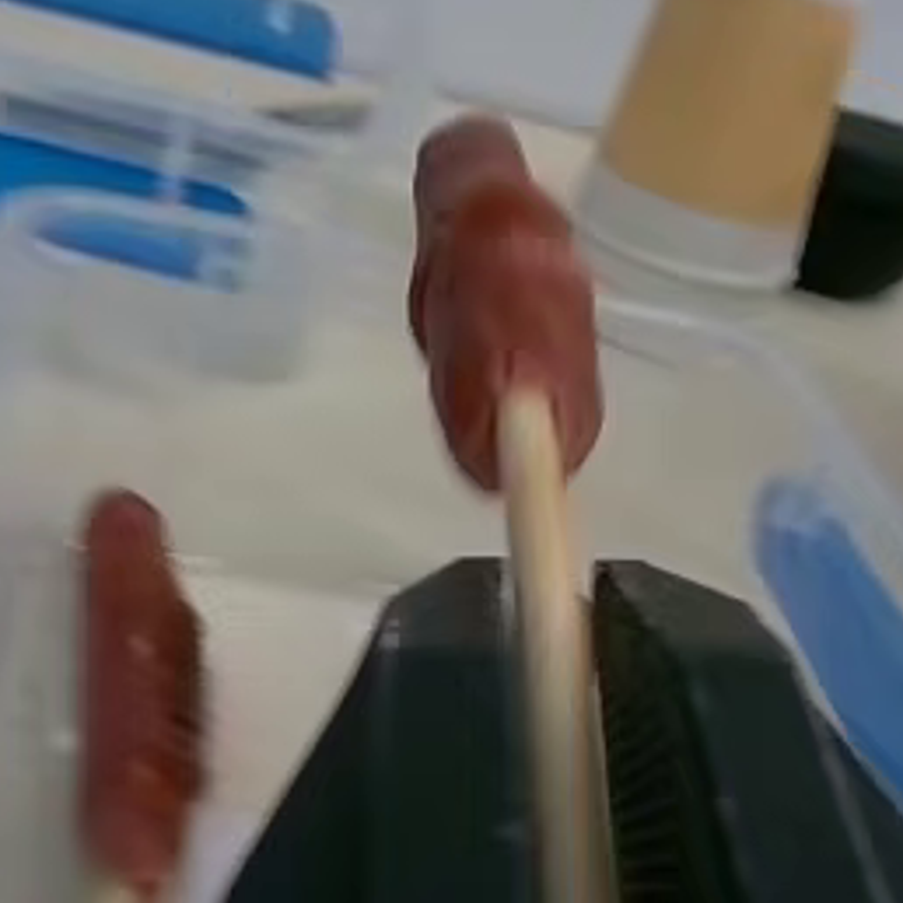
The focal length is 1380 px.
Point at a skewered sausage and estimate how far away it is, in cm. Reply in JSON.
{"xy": [505, 341], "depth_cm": 12.2}
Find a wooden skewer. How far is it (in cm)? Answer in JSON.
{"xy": [544, 593], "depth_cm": 9.3}
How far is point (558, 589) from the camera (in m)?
0.093
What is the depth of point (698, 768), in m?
0.067
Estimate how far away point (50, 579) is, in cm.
23.0
